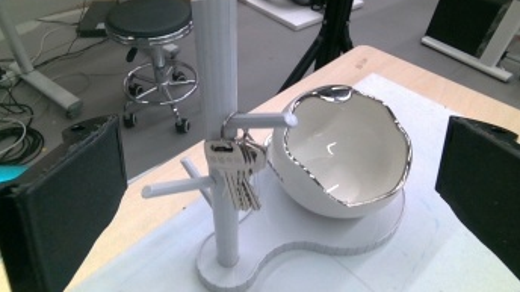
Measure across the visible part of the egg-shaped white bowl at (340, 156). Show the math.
Real size: about 13.1 cm
Edge pixels: (312, 211), (369, 97)
Apparent size = sqrt((369 - 312)^2 + (211 - 97)^2) = 127 px
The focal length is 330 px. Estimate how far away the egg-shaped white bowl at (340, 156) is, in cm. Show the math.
Distance from the camera = focal length * real size / apparent size = 330 * 13.1 / 127 = 34.0 cm
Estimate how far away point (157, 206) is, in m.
0.37
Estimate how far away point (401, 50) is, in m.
1.89
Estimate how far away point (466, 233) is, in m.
0.34
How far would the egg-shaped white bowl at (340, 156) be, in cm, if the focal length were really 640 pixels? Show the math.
Distance from the camera = focal length * real size / apparent size = 640 * 13.1 / 127 = 66.0 cm
